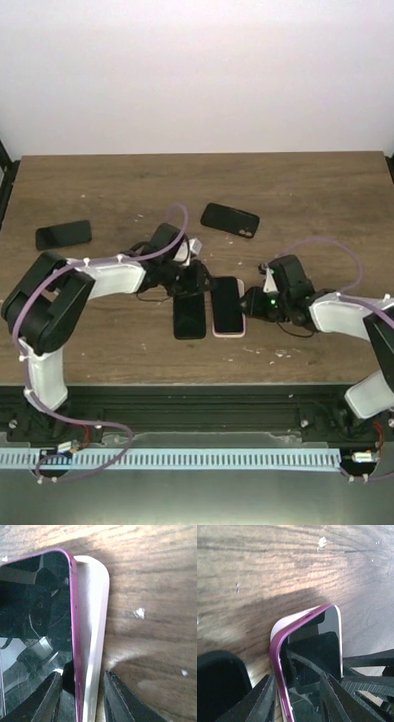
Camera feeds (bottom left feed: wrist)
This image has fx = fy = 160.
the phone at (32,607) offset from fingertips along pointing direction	3 cm.
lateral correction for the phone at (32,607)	Left.
